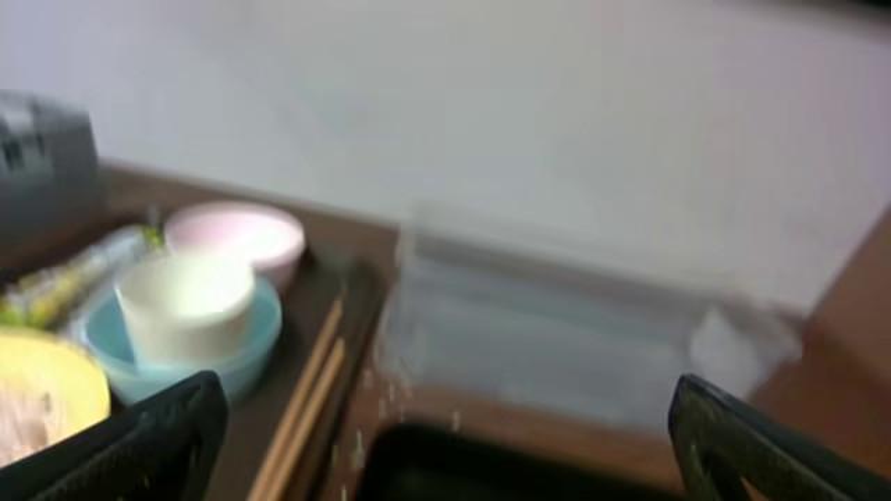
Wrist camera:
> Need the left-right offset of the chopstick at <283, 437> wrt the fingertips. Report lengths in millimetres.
102 to the left
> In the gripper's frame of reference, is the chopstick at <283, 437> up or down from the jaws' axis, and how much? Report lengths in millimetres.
159 down
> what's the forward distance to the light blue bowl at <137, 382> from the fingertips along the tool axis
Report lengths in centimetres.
13.9
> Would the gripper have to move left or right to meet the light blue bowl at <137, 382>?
left
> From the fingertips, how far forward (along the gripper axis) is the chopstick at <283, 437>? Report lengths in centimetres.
14.0
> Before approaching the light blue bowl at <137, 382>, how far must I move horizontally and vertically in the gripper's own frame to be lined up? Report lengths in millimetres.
184 to the left; 114 down
